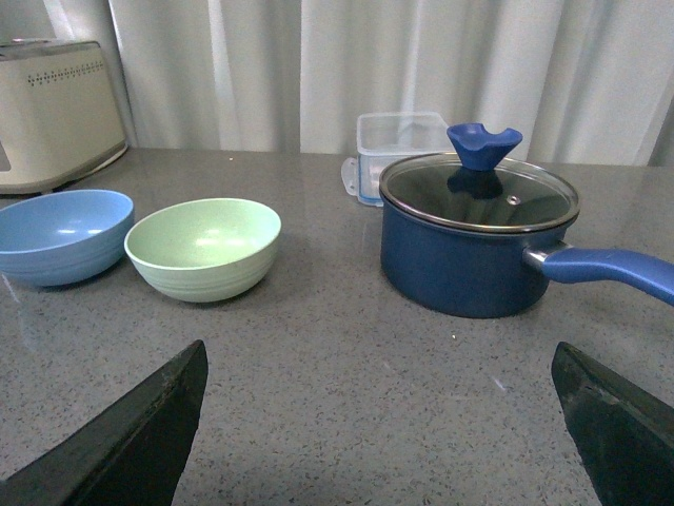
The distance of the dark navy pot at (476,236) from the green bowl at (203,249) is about 26.4cm.
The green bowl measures 12.3cm across.
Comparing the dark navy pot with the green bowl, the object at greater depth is the green bowl.
